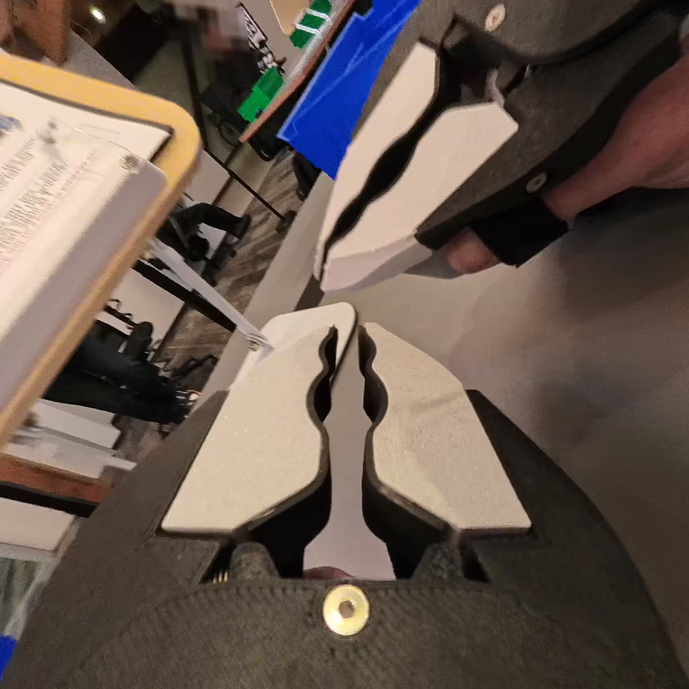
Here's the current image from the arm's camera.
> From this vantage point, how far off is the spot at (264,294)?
Its depth is about 0.487m.
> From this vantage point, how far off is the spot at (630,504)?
Its depth is about 0.120m.
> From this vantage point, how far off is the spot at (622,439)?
Its depth is about 0.131m.
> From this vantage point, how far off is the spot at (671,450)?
Its depth is about 0.120m.
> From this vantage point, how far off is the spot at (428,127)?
Its depth is about 0.130m.
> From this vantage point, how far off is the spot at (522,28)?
Its depth is about 0.102m.
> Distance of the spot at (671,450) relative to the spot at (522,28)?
Looks like 0.138m.
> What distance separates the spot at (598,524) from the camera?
The camera is 0.061m from the spot at (598,524).
